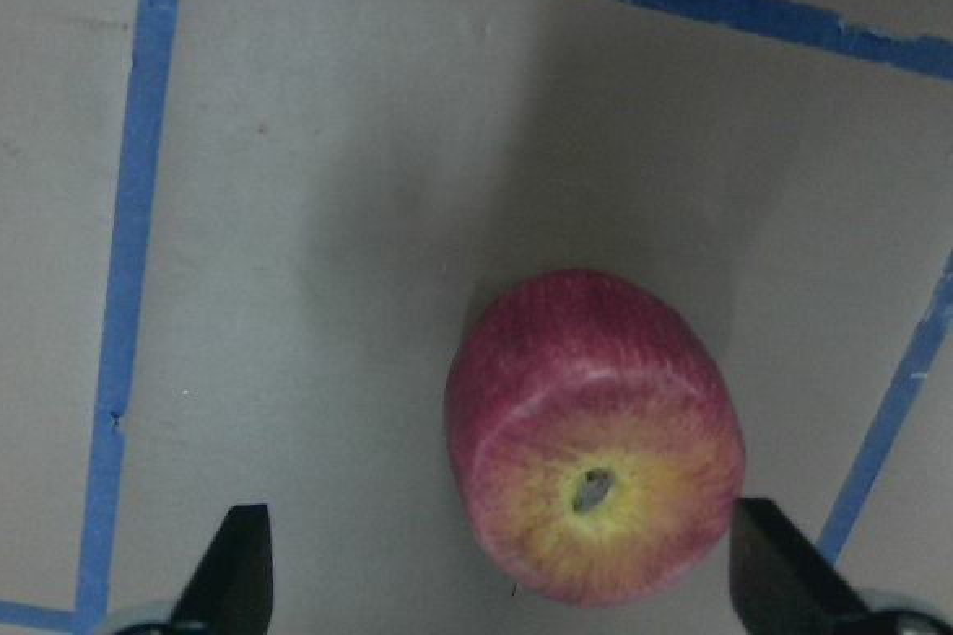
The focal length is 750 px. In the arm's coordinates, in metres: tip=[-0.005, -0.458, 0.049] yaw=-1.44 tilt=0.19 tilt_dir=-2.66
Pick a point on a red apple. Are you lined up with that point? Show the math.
Red apple: at (597, 446)
Spot straight below the gripper: (488, 488)
Gap right in the picture ≈ 0.024 m
Gap up in the picture ≈ 0.010 m
Picture right, in the arm's axes = (cos(yaw), sin(yaw)) = (cos(-1.44), sin(-1.44)) = (0.130, -0.991)
Picture up, in the arm's axes = (-sin(yaw), cos(yaw)) = (0.991, 0.130)
Move = gap right × picture right + gap up × picture up = 0.024 × (0.130, -0.991) + 0.010 × (0.991, 0.130) = (0.013, -0.022) m
Target = tip + move = (-0.005, -0.458) + (0.013, -0.022) = (0.008, -0.480) m
Distance to move = √(0.013² + (-0.022)²) = 0.026 m
Lined up (within 0.02 m)? 0.026 ≥ 0.02, so no
